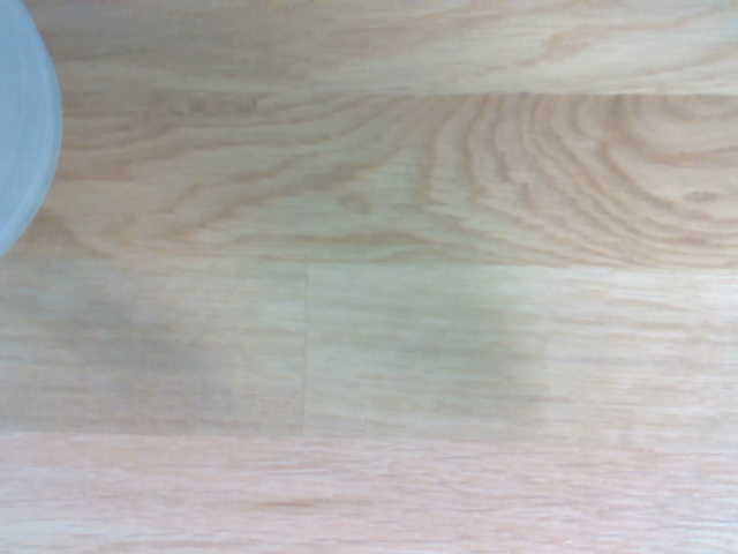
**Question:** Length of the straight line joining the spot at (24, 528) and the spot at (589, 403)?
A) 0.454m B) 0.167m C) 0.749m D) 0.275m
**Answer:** B)

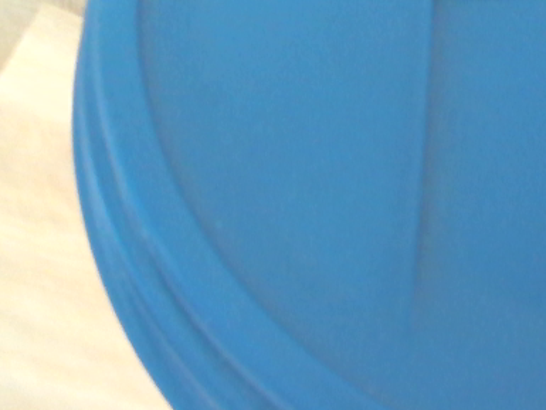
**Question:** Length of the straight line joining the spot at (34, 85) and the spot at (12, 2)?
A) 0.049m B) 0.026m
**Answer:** A)

